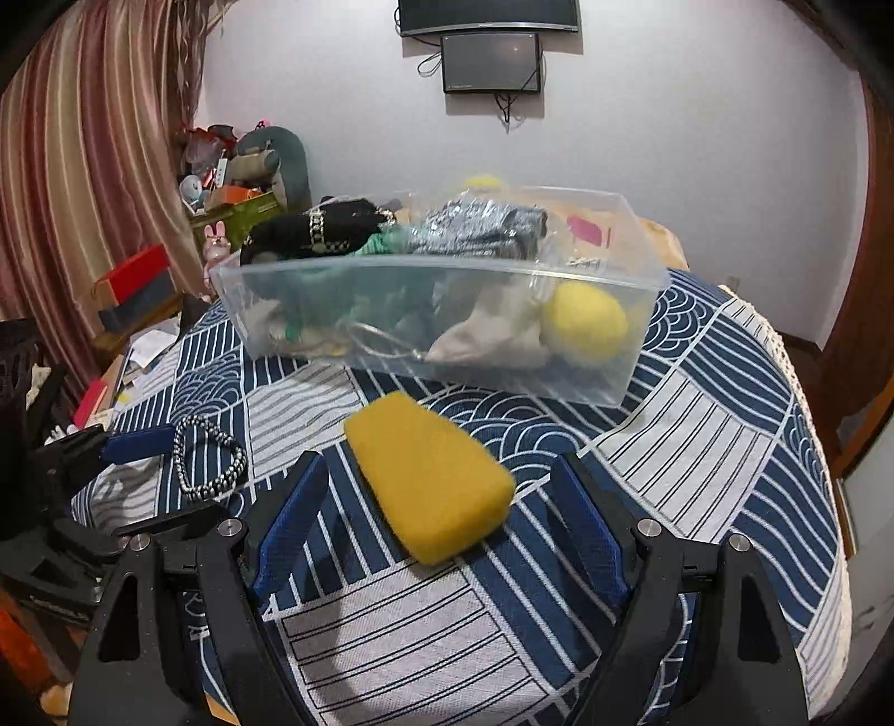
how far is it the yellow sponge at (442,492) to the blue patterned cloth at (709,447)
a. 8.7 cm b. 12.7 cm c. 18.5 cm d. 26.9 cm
b. 12.7 cm
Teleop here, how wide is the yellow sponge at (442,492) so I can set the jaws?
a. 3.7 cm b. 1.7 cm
a. 3.7 cm
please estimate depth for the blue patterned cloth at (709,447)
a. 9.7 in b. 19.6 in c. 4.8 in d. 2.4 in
c. 4.8 in
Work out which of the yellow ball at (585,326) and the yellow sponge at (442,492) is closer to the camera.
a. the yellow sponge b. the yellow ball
a. the yellow sponge
